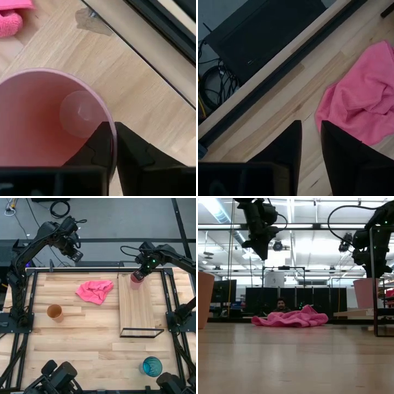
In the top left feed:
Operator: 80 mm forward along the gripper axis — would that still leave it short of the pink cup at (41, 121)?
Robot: No.
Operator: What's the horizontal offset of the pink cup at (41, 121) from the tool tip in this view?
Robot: That's 0.059 m left.
